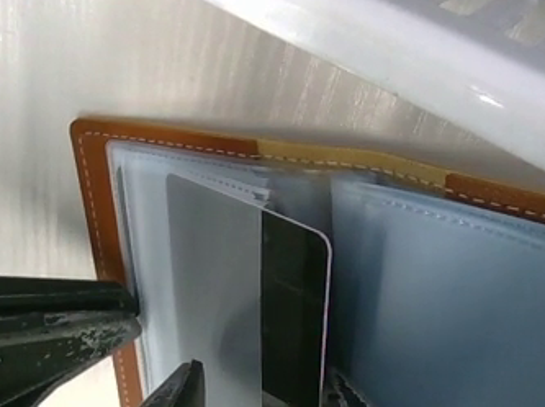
Carrying the white slotted plastic basket seen at (439, 38) to the open card holder seen at (521, 365) means a horizontal move to the right in the frame.
In image terms, the vertical direction the open card holder seen at (521, 365) must move to reach the white slotted plastic basket seen at (439, 38) is up.
Camera depth of the white slotted plastic basket seen at (439, 38) relative to the open card holder seen at (521, 365): closer.
